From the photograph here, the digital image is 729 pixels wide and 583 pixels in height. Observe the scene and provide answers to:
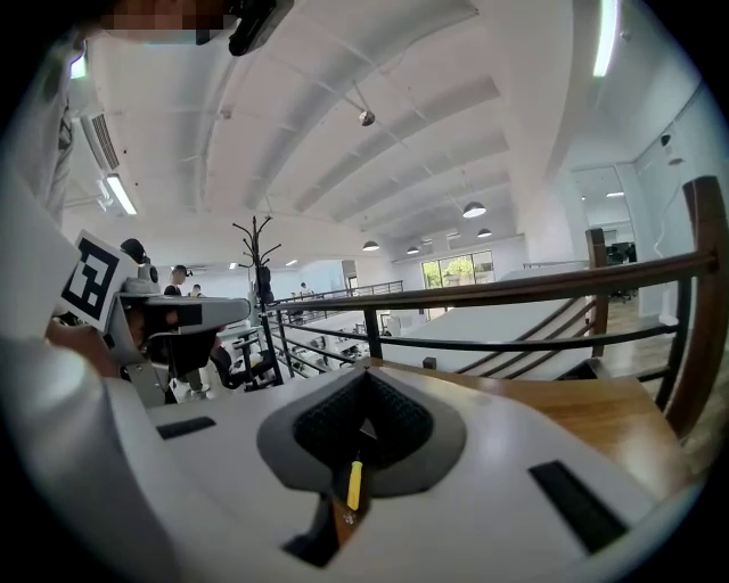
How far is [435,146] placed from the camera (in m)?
2.932

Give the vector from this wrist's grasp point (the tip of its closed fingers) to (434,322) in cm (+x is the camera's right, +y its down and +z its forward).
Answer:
(97.8, 44.4, 222.5)

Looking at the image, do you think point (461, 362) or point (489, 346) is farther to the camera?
point (461, 362)

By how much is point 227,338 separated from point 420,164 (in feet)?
16.924

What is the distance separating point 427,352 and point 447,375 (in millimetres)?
2126

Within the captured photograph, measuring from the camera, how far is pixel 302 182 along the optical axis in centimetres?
384.8

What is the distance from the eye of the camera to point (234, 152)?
216.4cm

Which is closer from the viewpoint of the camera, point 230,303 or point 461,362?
point 230,303

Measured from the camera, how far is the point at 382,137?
9.046 ft

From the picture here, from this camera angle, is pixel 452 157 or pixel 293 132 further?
pixel 452 157

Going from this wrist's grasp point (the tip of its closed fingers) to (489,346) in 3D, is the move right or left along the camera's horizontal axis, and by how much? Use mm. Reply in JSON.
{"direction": "right", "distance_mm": 480}

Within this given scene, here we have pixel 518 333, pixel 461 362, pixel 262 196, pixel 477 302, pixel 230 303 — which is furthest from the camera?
pixel 262 196

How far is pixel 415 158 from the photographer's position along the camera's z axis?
11.195ft

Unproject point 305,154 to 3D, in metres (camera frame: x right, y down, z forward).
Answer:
(-1.221, -2.711, 2.890)

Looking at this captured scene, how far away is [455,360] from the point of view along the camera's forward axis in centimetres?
219.0

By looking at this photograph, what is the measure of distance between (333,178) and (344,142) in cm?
115.9

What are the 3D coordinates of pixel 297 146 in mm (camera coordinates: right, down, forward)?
(-1173, -2437, 2369)

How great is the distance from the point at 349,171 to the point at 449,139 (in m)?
2.302

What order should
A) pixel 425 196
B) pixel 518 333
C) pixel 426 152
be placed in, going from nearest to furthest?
1. pixel 518 333
2. pixel 426 152
3. pixel 425 196

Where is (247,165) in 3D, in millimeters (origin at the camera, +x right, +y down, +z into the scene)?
(-2391, -2473, 2654)

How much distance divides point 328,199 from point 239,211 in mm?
2645

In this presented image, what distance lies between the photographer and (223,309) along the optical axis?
13.8 cm

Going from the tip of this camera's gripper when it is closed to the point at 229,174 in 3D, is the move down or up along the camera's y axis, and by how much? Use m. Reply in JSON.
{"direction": "up", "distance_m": 2.419}

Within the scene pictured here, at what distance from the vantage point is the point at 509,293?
0.477 m

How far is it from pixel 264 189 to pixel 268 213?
105.6cm

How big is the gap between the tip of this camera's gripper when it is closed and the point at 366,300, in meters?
0.800

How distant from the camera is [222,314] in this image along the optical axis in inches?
5.43
